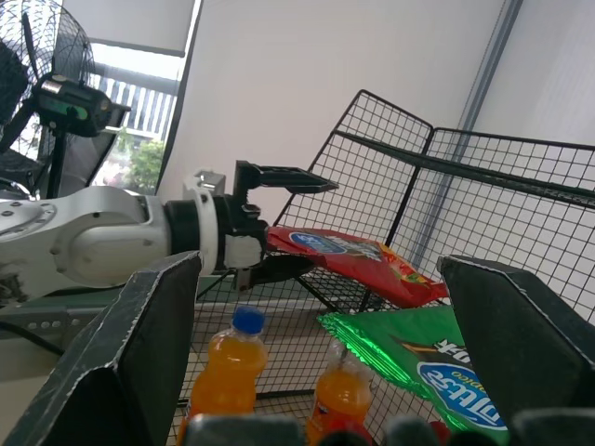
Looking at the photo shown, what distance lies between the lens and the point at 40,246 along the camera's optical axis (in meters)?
0.212

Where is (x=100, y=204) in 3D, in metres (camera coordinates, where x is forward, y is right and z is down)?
(0.228, -0.120, -0.012)

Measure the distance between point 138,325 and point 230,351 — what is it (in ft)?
0.910

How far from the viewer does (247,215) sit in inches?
10.70

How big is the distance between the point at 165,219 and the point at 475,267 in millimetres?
211

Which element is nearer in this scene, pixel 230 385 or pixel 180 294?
pixel 180 294

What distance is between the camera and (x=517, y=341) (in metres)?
0.072

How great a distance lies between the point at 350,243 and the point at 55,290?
255 mm

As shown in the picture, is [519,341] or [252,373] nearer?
[519,341]

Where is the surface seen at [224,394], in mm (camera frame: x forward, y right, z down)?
(329, -62, 154)

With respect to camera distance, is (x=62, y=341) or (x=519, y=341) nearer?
(x=519, y=341)

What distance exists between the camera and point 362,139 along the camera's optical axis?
1.332ft

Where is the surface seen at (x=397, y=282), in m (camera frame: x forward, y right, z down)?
(0.337, 0.096, 0.055)

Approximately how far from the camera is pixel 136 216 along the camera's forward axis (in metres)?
0.241

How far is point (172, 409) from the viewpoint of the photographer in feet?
0.248

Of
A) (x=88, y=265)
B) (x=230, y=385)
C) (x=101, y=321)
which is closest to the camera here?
(x=101, y=321)

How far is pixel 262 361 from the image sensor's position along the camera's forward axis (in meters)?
0.346

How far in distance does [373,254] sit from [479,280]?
29.2 centimetres

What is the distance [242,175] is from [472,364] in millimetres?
217

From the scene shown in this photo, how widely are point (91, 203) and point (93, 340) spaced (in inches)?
7.61

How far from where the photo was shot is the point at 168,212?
0.256 m

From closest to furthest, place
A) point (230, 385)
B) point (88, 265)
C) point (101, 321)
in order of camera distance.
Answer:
point (101, 321)
point (88, 265)
point (230, 385)

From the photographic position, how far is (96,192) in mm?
237
